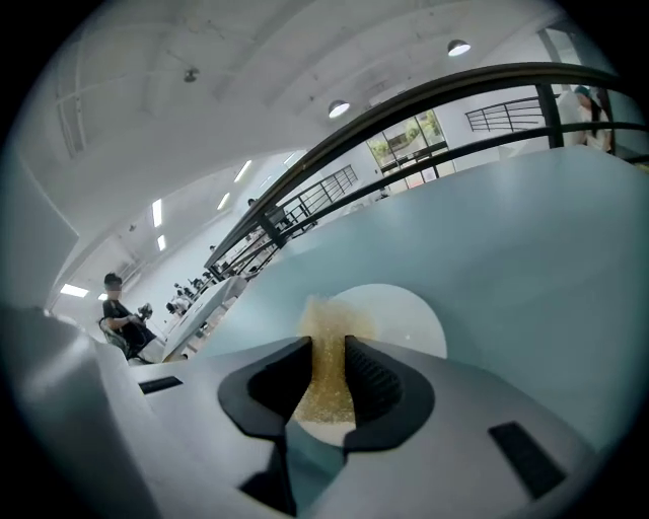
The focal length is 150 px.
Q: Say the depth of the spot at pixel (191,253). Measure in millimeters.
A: 4684 millimeters
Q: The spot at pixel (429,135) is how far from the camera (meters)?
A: 4.142 meters
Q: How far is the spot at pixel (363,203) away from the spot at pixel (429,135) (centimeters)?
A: 380.9 centimeters
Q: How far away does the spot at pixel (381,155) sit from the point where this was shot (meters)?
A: 5.380 meters
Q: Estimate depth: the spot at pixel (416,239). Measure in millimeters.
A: 228 millimeters
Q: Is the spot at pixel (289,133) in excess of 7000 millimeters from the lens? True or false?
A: false
